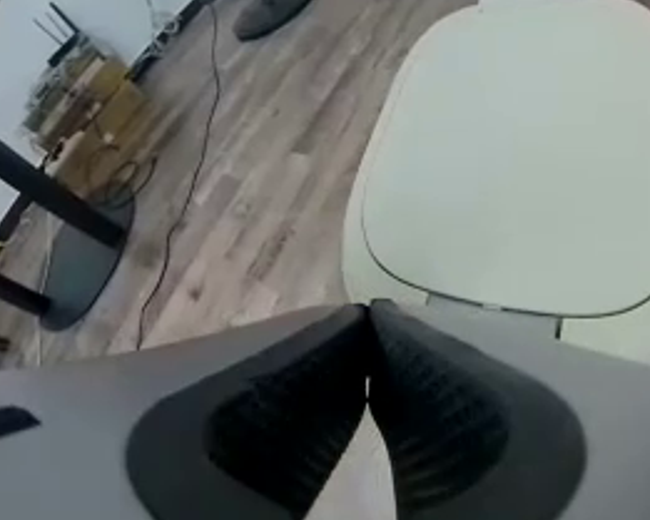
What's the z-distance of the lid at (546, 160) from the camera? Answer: 19.5 centimeters
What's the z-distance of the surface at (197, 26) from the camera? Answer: 182.1 centimeters
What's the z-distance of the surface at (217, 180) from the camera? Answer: 110.3 centimeters
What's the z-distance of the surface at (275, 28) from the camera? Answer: 133.8 centimeters
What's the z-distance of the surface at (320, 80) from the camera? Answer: 105.1 centimeters
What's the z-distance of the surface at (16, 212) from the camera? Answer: 188.4 centimeters
